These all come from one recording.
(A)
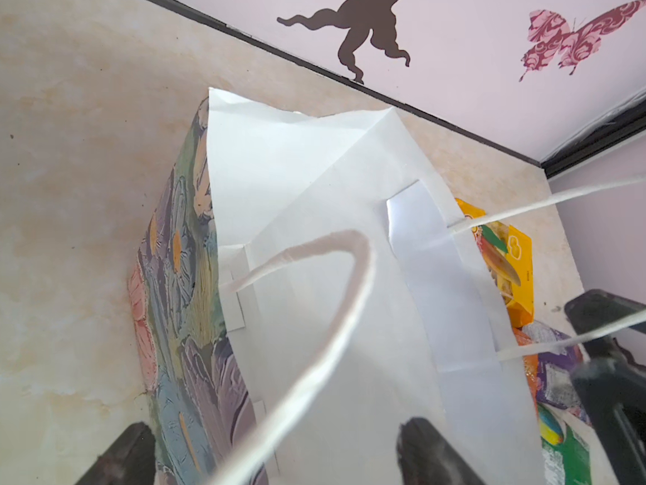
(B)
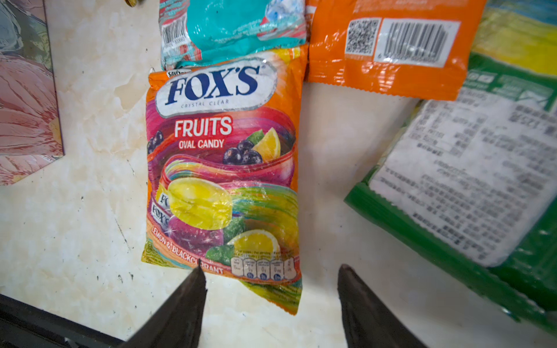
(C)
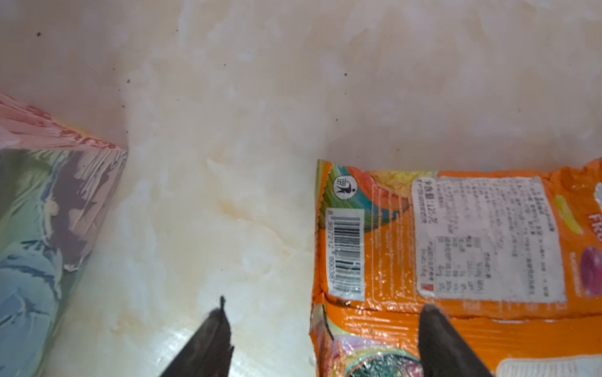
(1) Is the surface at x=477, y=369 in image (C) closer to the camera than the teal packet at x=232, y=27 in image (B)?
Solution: yep
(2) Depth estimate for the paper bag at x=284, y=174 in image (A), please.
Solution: 20.6 cm
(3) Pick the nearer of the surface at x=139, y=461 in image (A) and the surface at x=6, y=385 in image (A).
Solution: the surface at x=139, y=461 in image (A)
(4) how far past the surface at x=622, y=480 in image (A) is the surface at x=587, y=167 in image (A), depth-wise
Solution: 75.5 cm
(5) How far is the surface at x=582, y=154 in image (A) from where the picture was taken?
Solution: 91.4 cm
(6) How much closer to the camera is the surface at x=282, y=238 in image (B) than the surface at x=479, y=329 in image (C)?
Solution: 2.2 cm
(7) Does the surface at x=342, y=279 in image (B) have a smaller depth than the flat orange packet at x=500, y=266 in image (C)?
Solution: yep
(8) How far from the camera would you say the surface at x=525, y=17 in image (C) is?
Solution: 15.4 cm
